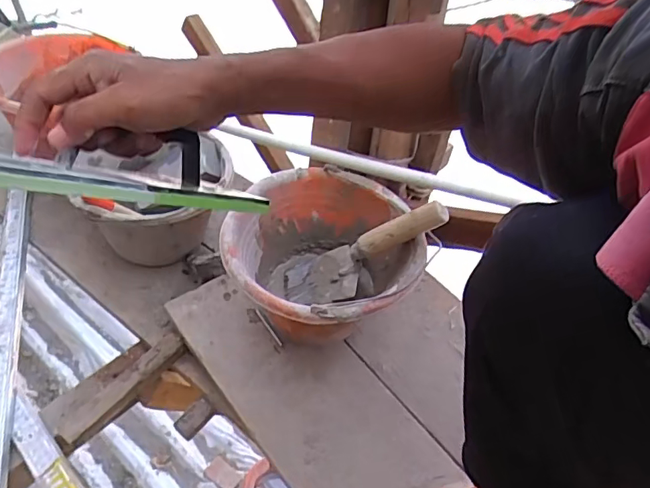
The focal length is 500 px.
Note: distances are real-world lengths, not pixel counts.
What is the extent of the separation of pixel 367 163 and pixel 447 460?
459 mm

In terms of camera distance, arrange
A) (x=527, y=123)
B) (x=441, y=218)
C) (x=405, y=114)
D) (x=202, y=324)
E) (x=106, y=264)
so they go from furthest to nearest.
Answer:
(x=106, y=264) → (x=202, y=324) → (x=441, y=218) → (x=405, y=114) → (x=527, y=123)

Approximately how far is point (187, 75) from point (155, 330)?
500 millimetres

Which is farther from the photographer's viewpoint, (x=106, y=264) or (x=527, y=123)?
(x=106, y=264)

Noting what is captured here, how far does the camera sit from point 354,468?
2.045 feet

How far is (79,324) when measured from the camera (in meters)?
2.46

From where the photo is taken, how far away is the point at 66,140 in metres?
0.36

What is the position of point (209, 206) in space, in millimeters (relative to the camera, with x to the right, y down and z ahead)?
(-97, -32, 417)

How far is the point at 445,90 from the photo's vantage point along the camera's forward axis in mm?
456

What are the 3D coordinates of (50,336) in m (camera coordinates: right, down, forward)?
(-1.290, 0.433, 2.336)

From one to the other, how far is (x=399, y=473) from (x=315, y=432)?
4.57 inches

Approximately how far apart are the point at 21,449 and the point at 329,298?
0.46 m

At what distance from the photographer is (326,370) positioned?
2.295 feet

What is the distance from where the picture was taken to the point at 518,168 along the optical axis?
389 millimetres

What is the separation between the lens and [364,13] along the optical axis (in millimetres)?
741

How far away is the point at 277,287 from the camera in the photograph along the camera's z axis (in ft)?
2.50

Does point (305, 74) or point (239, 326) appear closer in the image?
point (305, 74)

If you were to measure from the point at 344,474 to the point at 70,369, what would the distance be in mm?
2098

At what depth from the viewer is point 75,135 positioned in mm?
358

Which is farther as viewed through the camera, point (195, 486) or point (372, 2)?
point (195, 486)

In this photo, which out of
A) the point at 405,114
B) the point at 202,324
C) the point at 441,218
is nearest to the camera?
the point at 405,114

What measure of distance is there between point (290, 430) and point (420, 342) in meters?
0.23

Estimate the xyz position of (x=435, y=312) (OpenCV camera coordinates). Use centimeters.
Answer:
(17.1, 10.7, 77.2)
